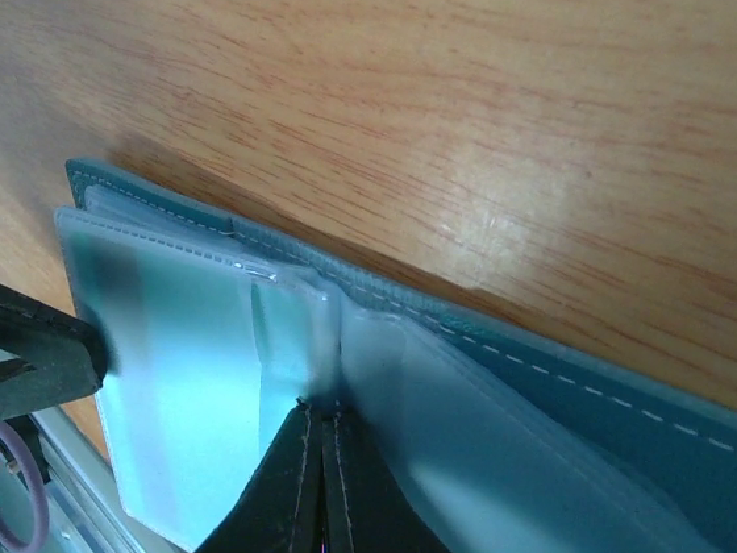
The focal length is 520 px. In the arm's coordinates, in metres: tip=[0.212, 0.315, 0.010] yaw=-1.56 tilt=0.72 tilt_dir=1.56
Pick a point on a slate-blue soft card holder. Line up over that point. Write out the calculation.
Slate-blue soft card holder: pixel (682, 441)
Where the gripper would land: (337, 421)
Offset right in the picture ≈ 0.049 m
Offset up in the picture ≈ 0.028 m (measured parallel to the ground, though from here the point appears below the landing spot)
Picture right, in the arm's axes = (cos(yaw), sin(yaw)) = (cos(-1.56), sin(-1.56)) = (0.011, -1.000)
Picture up, in the arm's axes = (-sin(yaw), cos(yaw)) = (1.000, 0.011)
Move = offset right × picture right + offset up × picture up = 0.049 × (0.011, -1.000) + 0.028 × (1.000, 0.011) = (0.029, -0.049) m
Target = tip + move = (0.212, 0.315) + (0.029, -0.049) = (0.241, 0.266) m
Length of the move = √(0.029² + (-0.049)²) = 0.057 m
Lined up to begin with (within 0.02 m)? 0.057 ≥ 0.02, so no
